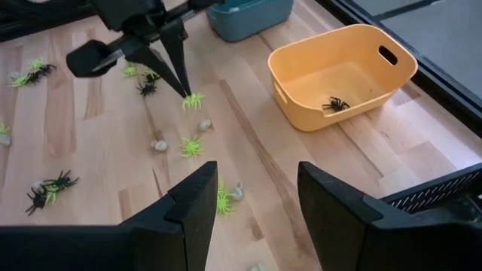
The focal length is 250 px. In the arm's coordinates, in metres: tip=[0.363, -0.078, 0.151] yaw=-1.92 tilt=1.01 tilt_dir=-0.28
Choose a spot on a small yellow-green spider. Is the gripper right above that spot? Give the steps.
Small yellow-green spider: pixel (191, 145)
Going straight down, the gripper lands at: (268, 248)
Error right in the image ≈ -0.086 m
Error up in the image ≈ 0.118 m
Image right, in the arm's axes = (cos(yaw), sin(yaw)) = (cos(-1.92), sin(-1.92)) = (-0.342, -0.940)
Image up, in the arm's axes = (-sin(yaw), cos(yaw)) = (0.940, -0.342)
Move = error right · image right + error up · image up = -0.086 · (-0.342, -0.940) + 0.118 · (0.940, -0.342) = (0.140, 0.040) m
Goal = tip + move = (0.363, -0.078) + (0.140, 0.040) = (0.503, -0.038) m
Length of the move = √(0.140² + 0.040²) = 0.146 m
Lined up (within 0.02 m)? 0.146 ≥ 0.02, so no
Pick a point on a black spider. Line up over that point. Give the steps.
Black spider: pixel (334, 105)
Going straight down, the gripper lands at: (268, 248)
Error right in the image ≈ 0.095 m
Error up in the image ≈ 0.164 m
Image right, in the arm's axes = (cos(yaw), sin(yaw)) = (cos(-1.92), sin(-1.92)) = (-0.342, -0.940)
Image up, in the arm's axes = (-sin(yaw), cos(yaw)) = (0.940, -0.342)
Move = error right · image right + error up · image up = 0.095 · (-0.342, -0.940) + 0.164 · (0.940, -0.342) = (0.122, -0.145) m
Goal = tip + move = (0.363, -0.078) + (0.122, -0.145) = (0.485, -0.223) m
Length of the move = √(0.122² + (-0.145)²) = 0.189 m
Lined up before moving (within 0.02 m)? 0.189 ≥ 0.02, so no
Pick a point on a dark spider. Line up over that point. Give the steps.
Dark spider: pixel (39, 199)
Going straight down, the gripper lands at: (268, 248)
Error right in the image ≈ -0.257 m
Error up in the image ≈ 0.054 m
Image right, in the arm's axes = (cos(yaw), sin(yaw)) = (cos(-1.92), sin(-1.92)) = (-0.342, -0.940)
Image up, in the arm's axes = (-sin(yaw), cos(yaw)) = (0.940, -0.342)
Move = error right · image right + error up · image up = -0.257 · (-0.342, -0.940) + 0.054 · (0.940, -0.342) = (0.139, 0.223) m
Goal = tip + move = (0.363, -0.078) + (0.139, 0.223) = (0.502, 0.145) m
Length of the move = √(0.139² + 0.223²) = 0.263 m
Lined up before moving (within 0.02 m)? 0.263 ≥ 0.02, so no
